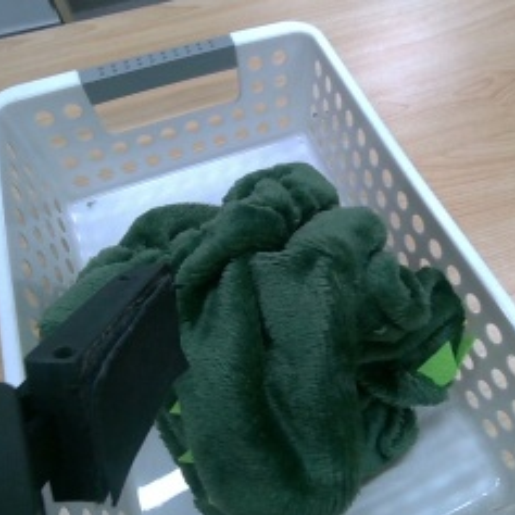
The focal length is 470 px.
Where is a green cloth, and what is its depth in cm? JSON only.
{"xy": [324, 329], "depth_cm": 13.4}
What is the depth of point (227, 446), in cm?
13.0
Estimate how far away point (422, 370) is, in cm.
18.2
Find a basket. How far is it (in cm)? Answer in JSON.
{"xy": [507, 461], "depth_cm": 20.1}
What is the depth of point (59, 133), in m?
0.243
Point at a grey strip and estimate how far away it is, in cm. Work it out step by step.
Position in the image: (129, 77)
Edge pixels: (85, 88), (232, 51)
Size in the image = √((232 − 85)² + (88 − 51)²) = 152 px
Real size ≈ 7.6 cm
Depth = focal length × real size ÷ size in the image = 470 × 7.6 ÷ 152 = 23.5 cm
